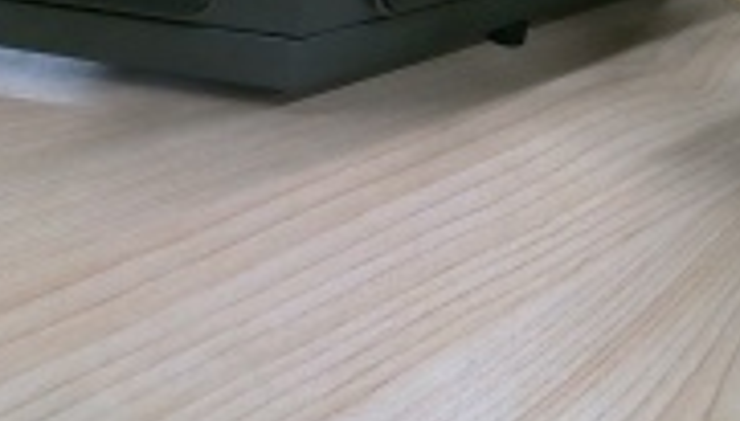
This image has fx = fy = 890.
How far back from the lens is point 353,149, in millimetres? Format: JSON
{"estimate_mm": 320}
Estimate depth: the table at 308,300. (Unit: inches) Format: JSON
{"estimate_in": 9.8}
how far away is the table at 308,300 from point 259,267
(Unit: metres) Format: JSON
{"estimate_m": 0.019}
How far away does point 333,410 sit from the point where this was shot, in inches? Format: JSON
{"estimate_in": 8.6}
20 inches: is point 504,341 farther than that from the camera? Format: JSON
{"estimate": false}
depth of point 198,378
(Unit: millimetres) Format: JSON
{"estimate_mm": 220}
